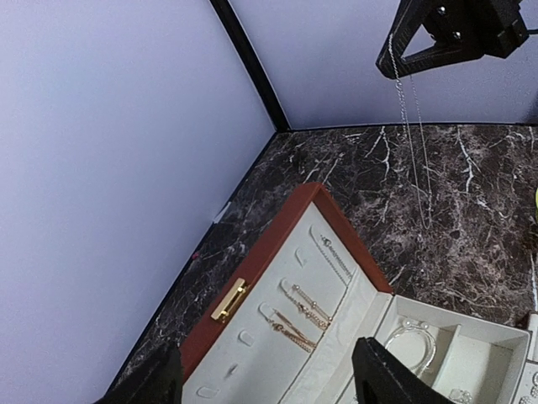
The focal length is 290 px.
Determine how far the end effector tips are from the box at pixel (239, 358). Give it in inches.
4.8 inches

